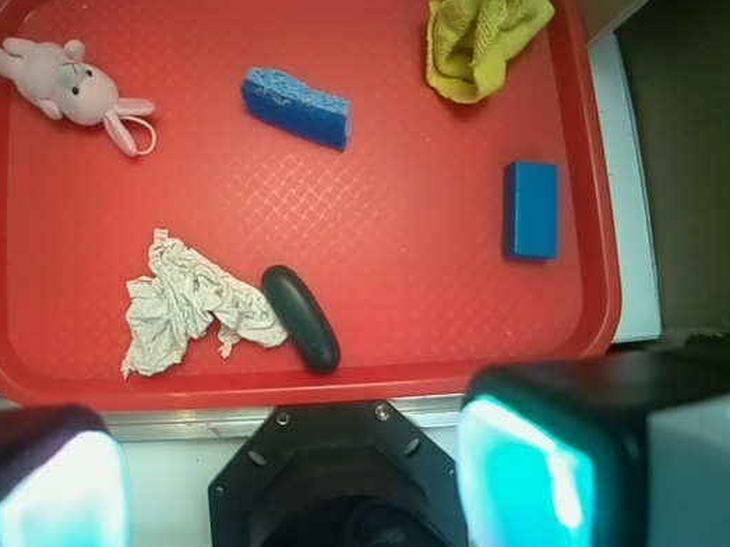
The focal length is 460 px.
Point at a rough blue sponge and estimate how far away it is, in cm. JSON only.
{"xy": [281, 101], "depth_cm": 30.1}
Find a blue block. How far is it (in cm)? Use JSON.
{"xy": [532, 182], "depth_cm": 30.9}
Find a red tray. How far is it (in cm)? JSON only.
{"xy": [390, 223], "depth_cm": 31.4}
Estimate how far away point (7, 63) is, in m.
0.301
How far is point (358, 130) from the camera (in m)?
0.320
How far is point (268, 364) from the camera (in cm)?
30.0
